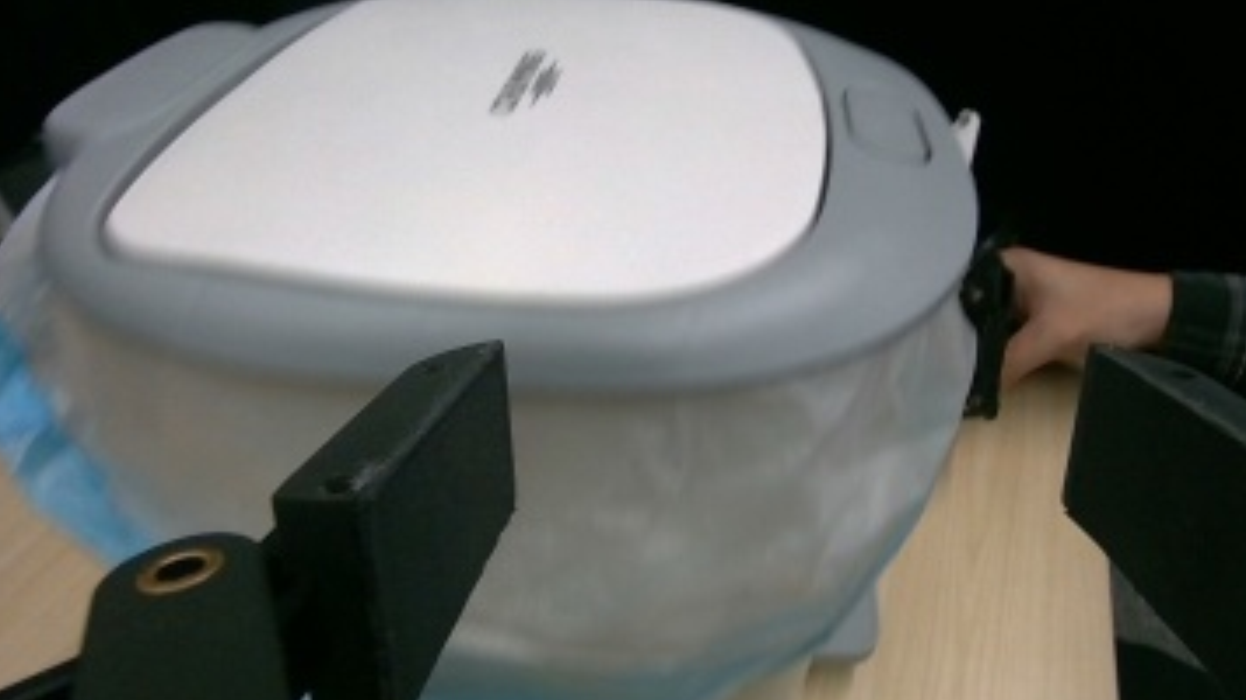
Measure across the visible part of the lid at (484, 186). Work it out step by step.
Physical span: about 20.5 cm
Edges: (62, 169), (975, 206)
Span in the image = sqrt((975 - 62)^2 + (206 - 169)^2) = 914 px
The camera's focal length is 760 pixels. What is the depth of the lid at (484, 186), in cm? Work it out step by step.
Depth = focal length * physical span / span in the image = 760 * 20.5 / 914 = 17.0 cm
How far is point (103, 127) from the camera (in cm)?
17.3
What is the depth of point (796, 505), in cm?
14.9
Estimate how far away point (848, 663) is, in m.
0.345
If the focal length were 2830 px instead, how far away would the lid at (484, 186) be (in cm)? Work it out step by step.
Depth = focal length * physical span / span in the image = 2830 * 20.5 / 914 = 63.5 cm
